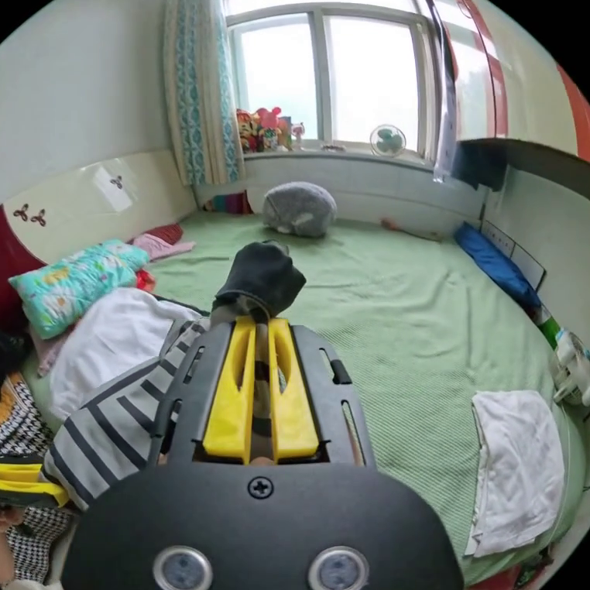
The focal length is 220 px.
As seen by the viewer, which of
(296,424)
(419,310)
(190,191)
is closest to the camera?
(296,424)

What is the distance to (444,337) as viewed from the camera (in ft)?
1.69

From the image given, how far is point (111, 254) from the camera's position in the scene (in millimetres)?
647

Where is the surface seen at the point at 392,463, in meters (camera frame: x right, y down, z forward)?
(0.178, 0.276, 0.277)

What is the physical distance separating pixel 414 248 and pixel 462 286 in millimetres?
368

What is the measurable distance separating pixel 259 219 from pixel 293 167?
1.341 ft

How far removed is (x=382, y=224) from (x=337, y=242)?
48.3 cm

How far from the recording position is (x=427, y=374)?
16.63 inches

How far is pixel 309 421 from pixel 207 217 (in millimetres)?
1636

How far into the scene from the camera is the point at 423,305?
639 millimetres

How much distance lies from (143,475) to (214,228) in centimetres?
139.2

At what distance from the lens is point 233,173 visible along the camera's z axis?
4.329 feet

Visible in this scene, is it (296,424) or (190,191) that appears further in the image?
(190,191)

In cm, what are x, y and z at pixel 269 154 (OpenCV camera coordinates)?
(-14.5, -92.7, 127.3)

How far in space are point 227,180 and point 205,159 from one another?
21.4 centimetres

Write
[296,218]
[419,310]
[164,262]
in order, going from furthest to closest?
1. [296,218]
2. [164,262]
3. [419,310]

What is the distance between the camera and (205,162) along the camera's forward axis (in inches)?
49.56

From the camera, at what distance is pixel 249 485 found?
3.9 centimetres

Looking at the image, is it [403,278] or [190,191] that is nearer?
[403,278]

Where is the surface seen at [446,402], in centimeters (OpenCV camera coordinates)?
(32.9, 21.1, 36.1)

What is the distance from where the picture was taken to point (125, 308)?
40.5 cm

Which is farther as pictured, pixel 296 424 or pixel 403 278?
pixel 403 278

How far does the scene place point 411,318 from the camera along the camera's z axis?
1.916 feet
